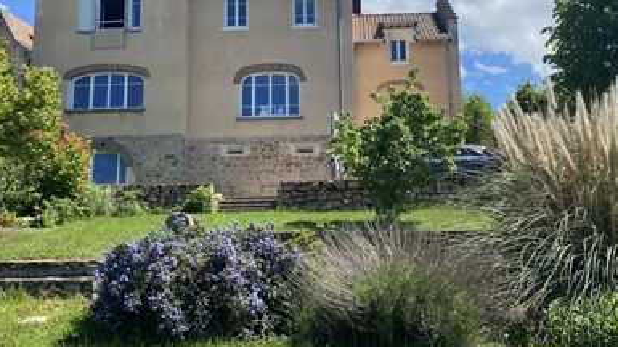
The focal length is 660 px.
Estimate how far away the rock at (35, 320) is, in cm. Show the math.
Edge pixels: (19, 321), (48, 319)
Actual size ~ 27.9 cm
Apparent size = sqrt((48 - 19)**2 + (321 - 319)**2) = 29 px
Depth = focal length * actual size / apparent size = 660 * 27.9 / 29 = 635.0 cm
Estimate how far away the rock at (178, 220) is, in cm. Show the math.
Edge pixels: (164, 223), (194, 220)
Actual size ~ 31.7 cm
Apparent size = sqrt((194 - 164)**2 + (223 - 220)**2) = 30 px
Depth = focal length * actual size / apparent size = 660 * 31.7 / 30 = 697.4 cm
